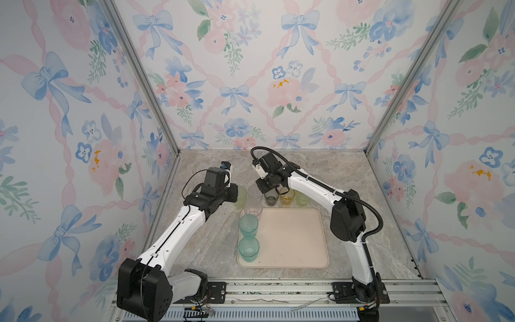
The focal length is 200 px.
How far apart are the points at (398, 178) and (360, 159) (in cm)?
23.9
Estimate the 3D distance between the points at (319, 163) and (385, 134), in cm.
40.0
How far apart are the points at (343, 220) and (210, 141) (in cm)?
93.8
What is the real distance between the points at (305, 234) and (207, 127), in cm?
78.2
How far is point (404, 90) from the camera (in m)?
0.951
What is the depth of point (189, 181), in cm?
65.7
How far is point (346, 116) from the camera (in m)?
1.110
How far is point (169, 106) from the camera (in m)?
1.051
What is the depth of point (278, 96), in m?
1.013
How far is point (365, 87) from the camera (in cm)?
98.0
